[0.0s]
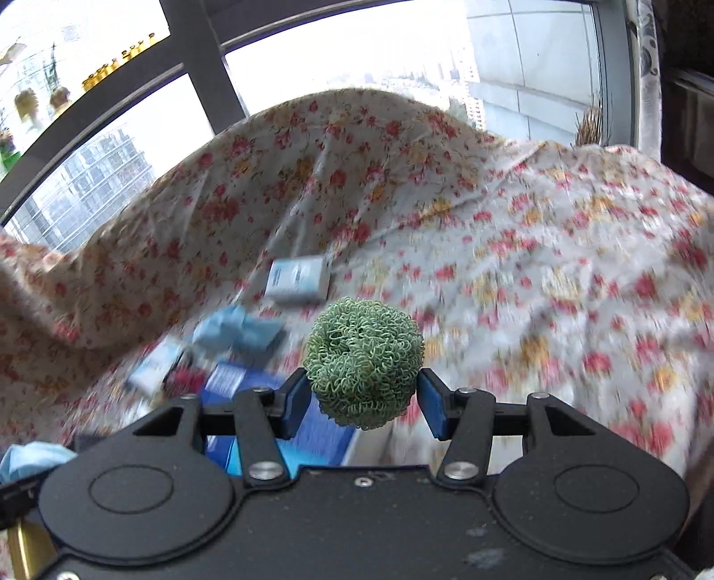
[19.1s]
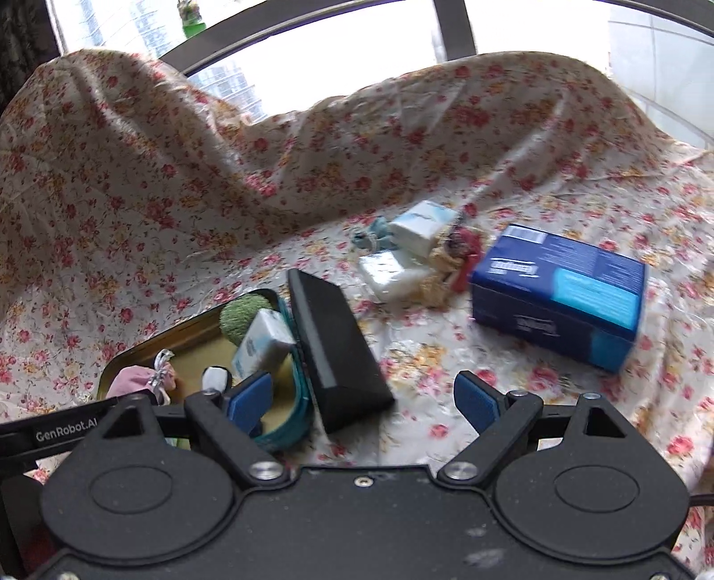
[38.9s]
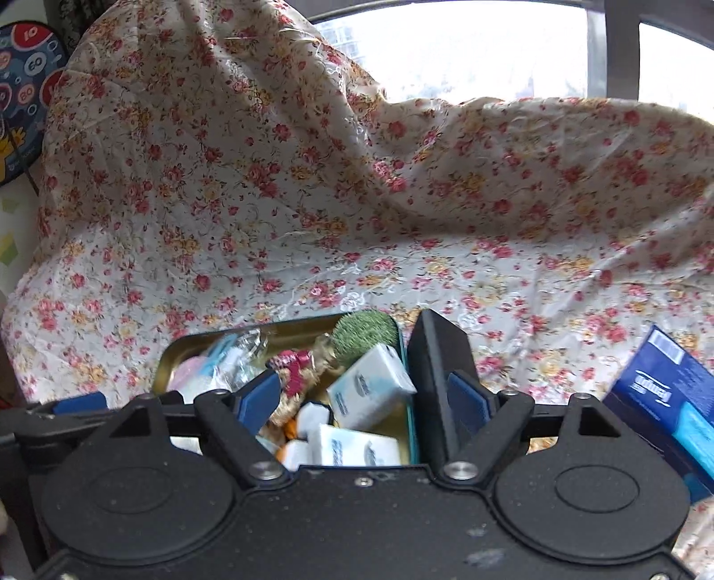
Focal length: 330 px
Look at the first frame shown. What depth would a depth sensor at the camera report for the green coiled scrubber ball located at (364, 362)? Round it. 11 centimetres.
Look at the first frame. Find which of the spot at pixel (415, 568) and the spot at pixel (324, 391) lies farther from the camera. The spot at pixel (324, 391).
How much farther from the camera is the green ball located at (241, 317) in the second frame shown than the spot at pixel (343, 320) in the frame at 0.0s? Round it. 21 centimetres.
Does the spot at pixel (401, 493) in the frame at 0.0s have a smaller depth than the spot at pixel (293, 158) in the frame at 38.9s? Yes.
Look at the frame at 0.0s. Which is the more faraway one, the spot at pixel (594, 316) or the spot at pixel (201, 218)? The spot at pixel (201, 218).
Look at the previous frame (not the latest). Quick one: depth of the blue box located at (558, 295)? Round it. 24 centimetres.
